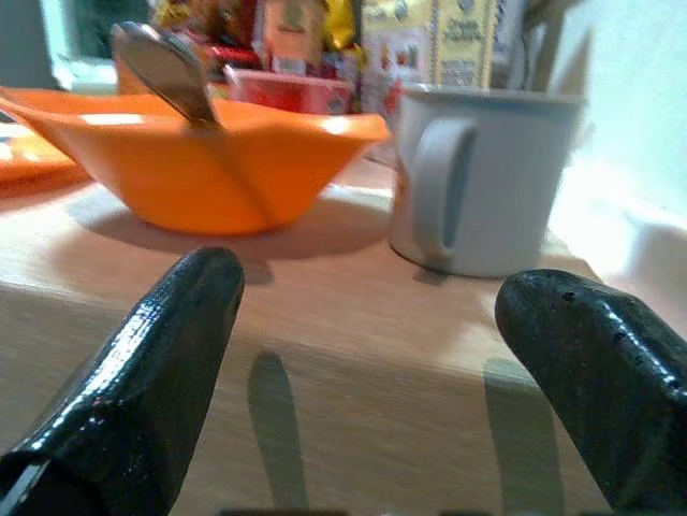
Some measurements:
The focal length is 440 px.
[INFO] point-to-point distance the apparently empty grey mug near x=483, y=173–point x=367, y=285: 6.5 centimeters
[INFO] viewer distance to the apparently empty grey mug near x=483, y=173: 17.3 centimeters
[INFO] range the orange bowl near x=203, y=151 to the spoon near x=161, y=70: 4.0 centimeters
